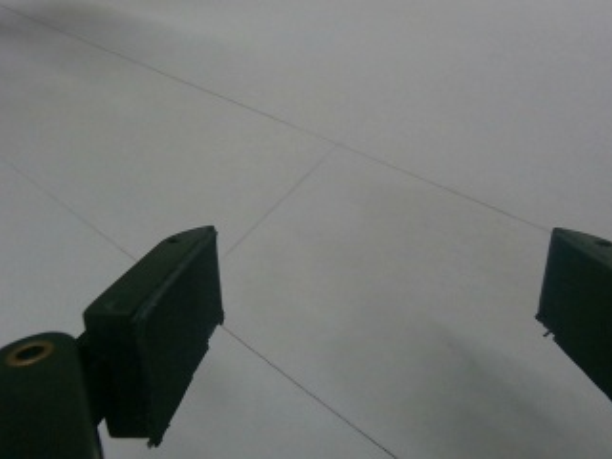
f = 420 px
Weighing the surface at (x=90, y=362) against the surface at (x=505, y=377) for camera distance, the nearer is the surface at (x=90, y=362).
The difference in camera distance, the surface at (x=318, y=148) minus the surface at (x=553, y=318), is 11 cm.
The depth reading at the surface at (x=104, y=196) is 19 cm.
